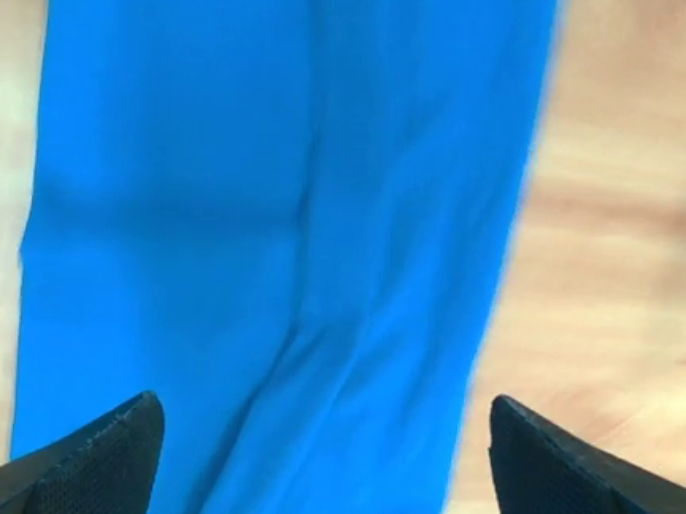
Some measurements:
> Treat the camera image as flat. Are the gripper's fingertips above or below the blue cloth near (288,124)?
below
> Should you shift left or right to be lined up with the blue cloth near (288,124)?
left
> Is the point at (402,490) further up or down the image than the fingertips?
down
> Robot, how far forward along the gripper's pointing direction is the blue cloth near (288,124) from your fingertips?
4.9 inches
